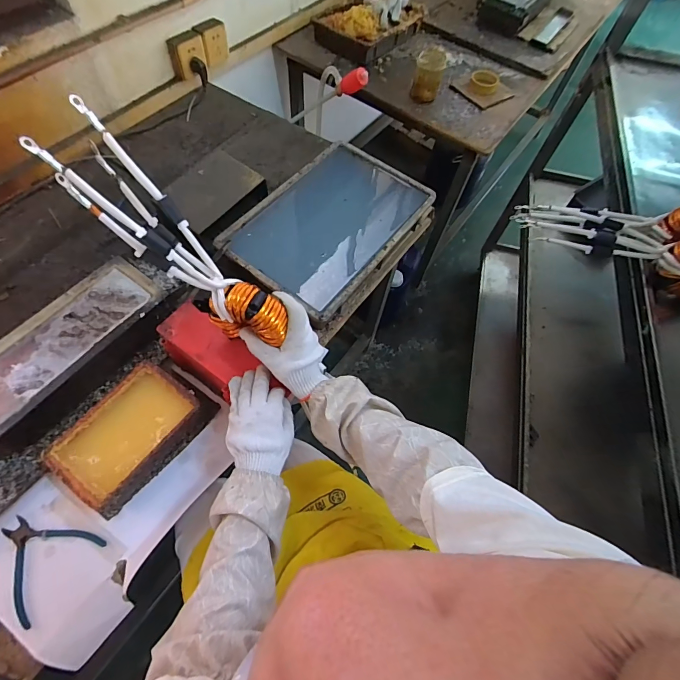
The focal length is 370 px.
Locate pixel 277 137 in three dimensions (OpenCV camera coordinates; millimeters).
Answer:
(-174, -561, 1014)

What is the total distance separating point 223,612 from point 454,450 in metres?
0.299

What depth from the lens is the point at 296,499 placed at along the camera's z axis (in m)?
0.648

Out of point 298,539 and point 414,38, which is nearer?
point 298,539

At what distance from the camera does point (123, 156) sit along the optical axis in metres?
0.376

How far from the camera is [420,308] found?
1.737 metres

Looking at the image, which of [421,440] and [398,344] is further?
[398,344]

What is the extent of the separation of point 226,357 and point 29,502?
37.6cm

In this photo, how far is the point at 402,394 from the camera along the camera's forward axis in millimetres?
1533

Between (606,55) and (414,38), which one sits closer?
(606,55)

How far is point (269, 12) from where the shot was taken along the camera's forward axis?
1.177m

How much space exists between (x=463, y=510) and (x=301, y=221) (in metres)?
0.676

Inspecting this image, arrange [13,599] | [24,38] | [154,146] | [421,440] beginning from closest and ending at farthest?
[421,440] → [13,599] → [24,38] → [154,146]

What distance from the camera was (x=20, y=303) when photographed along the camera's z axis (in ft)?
2.401

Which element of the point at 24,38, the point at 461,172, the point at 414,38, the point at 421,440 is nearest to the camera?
the point at 421,440

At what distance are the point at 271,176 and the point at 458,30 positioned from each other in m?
1.052

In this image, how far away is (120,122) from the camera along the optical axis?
97.9 centimetres

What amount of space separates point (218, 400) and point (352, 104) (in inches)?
71.67

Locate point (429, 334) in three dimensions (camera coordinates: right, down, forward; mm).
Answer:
(394, -23, 1624)

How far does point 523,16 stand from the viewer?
128.1cm

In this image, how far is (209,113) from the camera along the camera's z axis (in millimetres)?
1037

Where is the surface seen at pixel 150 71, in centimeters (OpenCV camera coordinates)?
(-50.7, -71.9, 98.2)

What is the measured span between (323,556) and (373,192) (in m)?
0.747
